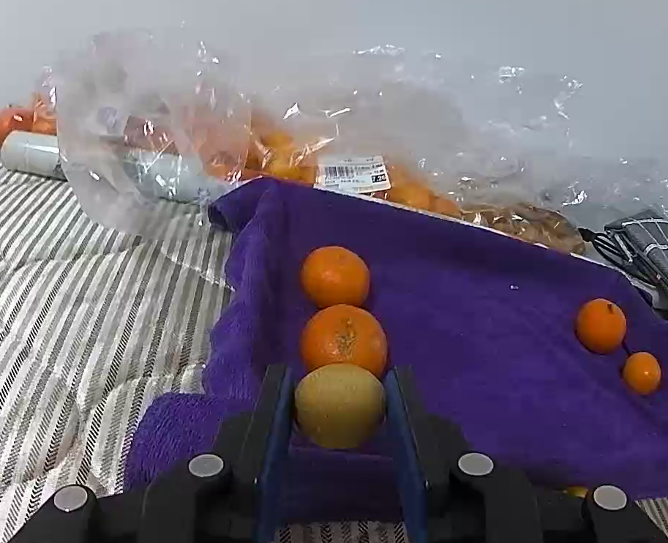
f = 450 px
Could you work out the distance between the round yellow-green fruit seen at x=339, y=405 and the purple terry towel seen at x=478, y=342?
A) 798 mm
B) 183 mm
C) 87 mm
D) 382 mm
B

Estimate how far from the lens the purple terry towel seen at x=478, y=342 is.
A) 269 mm
B) 512 mm
A

Guess how far the round yellow-green fruit seen at x=339, y=405 is from the lens.
A) 109 mm
B) 427 mm
C) 845 mm
D) 216 mm
A

